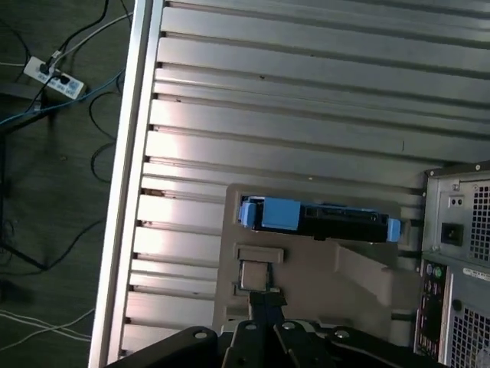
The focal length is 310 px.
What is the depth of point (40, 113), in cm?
115.3
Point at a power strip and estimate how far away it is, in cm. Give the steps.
Position in the image: (73, 87)
Endpoints: (27, 64), (81, 93)
Span in the image = sqrt((81 - 27)^2 + (93 - 64)^2) = 61 px
Real span: about 23.8 cm
Depth = focal length * real span / span in the image = 310 * 23.8 / 61 = 121.0 cm
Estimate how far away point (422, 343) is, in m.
0.350
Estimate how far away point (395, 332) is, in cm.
37.5
